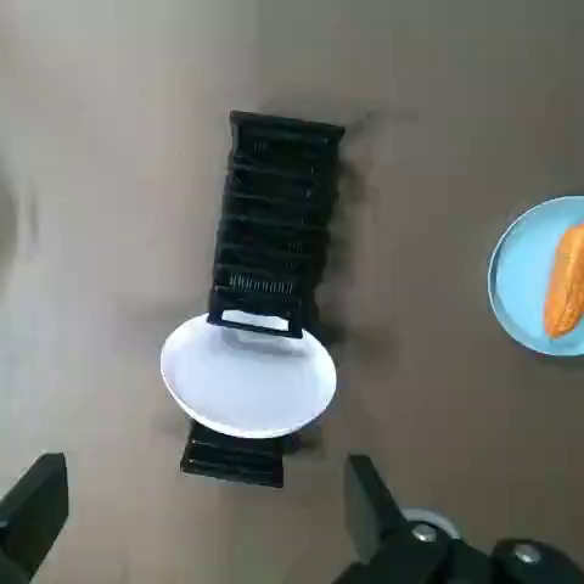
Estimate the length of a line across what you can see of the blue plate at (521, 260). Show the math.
True size ~ 18.4 cm
Edges: (555, 198), (555, 354)
Size in pixels = 354 - 198 = 156 px
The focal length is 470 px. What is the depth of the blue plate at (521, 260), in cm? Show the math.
Distance = focal length * true size / size in pixels = 470 * 18.4 / 156 = 55.4 cm
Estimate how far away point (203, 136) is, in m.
0.563
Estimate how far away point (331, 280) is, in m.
0.575
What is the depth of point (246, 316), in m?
0.547
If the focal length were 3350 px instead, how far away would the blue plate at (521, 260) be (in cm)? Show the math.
Distance = focal length * true size / size in pixels = 3350 * 18.4 / 156 = 395.1 cm
